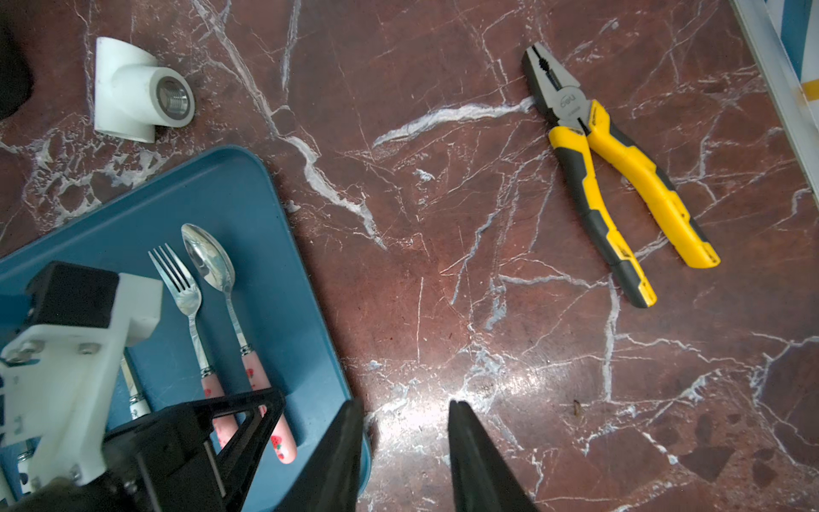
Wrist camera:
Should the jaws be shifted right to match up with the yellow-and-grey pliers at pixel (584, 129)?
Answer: yep
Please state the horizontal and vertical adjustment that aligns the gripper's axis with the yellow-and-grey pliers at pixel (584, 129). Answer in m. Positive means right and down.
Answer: (0.117, -0.071)
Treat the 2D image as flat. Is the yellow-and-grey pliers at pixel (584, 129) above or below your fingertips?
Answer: above
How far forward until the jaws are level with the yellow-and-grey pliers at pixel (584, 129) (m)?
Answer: 0.140
